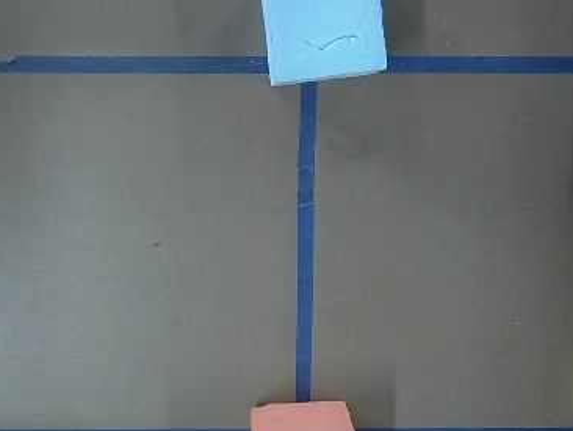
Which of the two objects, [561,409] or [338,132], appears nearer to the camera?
[338,132]

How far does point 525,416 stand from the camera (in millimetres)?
471

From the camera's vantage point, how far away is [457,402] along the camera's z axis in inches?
18.45

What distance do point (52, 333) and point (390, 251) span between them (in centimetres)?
21.8

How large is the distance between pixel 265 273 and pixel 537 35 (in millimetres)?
214

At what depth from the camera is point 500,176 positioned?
0.447m

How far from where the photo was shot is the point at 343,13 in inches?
14.70

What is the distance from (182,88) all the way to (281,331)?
0.161m

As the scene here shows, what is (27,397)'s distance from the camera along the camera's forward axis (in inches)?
18.09

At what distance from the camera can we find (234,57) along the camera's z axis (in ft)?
1.418

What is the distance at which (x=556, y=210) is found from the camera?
0.451 m

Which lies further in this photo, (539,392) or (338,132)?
(539,392)

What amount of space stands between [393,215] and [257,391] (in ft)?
0.464

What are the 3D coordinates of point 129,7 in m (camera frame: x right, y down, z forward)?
(-0.091, -0.120, 0.426)

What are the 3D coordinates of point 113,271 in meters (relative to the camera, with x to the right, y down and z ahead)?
(-0.107, 0.035, 0.449)

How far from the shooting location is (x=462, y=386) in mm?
467

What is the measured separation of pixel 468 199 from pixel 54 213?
253mm

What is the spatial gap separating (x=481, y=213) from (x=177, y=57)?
20.6 centimetres

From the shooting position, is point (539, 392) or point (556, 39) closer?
point (556, 39)

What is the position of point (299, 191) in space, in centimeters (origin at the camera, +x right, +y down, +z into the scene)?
(0.8, -1.4, 44.5)

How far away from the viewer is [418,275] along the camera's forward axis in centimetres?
45.5
